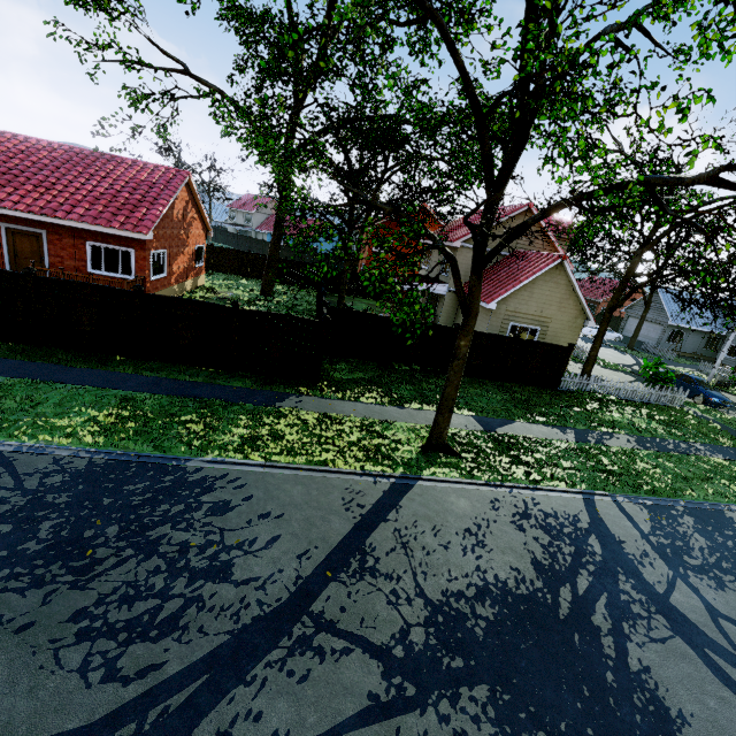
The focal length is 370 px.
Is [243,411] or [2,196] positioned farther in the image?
[2,196]

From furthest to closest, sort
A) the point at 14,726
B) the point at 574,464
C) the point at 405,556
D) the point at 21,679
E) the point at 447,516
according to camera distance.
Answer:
1. the point at 574,464
2. the point at 447,516
3. the point at 405,556
4. the point at 21,679
5. the point at 14,726

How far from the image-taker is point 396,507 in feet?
27.7

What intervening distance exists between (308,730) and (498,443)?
9493mm

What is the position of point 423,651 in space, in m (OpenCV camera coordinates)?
(0.83, 4.24, 5.51)

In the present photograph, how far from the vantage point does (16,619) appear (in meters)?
4.88

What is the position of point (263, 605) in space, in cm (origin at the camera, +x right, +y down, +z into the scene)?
(-161, 368, 570)

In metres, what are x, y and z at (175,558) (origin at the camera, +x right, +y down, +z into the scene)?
(-3.23, 3.19, 6.16)

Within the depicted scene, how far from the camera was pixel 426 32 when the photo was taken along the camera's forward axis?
21.6 m

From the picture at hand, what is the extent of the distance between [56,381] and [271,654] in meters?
10.0

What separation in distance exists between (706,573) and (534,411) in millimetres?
7849

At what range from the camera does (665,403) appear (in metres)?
20.1

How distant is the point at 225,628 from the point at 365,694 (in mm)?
2120

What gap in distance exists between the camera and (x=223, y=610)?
5.51 m

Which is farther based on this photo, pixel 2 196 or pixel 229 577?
pixel 2 196

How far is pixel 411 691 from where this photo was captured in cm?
498

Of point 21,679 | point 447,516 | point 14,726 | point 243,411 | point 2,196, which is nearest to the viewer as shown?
point 14,726

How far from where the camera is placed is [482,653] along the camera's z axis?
18.5 feet

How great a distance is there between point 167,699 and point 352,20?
83.9ft

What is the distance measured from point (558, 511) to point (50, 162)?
26260 millimetres

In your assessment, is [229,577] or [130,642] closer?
[130,642]

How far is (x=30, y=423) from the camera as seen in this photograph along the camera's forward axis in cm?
870

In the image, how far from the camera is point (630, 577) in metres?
7.76
